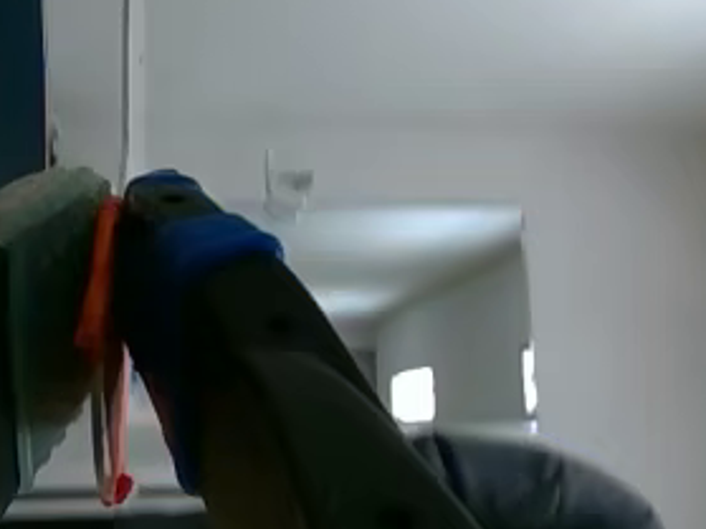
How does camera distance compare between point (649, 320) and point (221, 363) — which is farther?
point (649, 320)

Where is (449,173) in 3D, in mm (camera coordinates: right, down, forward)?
(269, -264, 2902)

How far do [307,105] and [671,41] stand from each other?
0.924 meters

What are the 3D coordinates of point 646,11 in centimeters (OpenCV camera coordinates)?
(63.3, -55.3, 221.8)

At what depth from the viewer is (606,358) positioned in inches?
112.41

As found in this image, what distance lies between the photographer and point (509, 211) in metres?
2.899

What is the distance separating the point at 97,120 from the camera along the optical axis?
274.3 cm

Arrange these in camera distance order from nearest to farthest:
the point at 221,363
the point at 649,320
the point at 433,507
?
the point at 433,507 → the point at 221,363 → the point at 649,320

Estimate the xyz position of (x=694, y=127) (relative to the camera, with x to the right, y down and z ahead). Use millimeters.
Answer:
(960, -393, 2942)

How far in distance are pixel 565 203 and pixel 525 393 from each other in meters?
0.546

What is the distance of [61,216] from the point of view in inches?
4.35

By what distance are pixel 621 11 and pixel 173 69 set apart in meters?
1.067

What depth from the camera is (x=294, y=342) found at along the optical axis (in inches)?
3.57

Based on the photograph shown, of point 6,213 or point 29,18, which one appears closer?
point 6,213

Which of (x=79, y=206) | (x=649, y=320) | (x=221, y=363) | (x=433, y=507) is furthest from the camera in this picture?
(x=649, y=320)

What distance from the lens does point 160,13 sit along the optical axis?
2.180m

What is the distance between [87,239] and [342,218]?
276.7cm

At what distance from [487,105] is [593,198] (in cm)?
44.0

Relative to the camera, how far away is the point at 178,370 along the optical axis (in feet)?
0.337

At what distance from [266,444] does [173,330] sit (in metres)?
0.028

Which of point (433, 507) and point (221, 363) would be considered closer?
point (433, 507)

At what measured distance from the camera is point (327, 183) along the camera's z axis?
9.430 ft

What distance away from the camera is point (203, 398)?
0.328ft
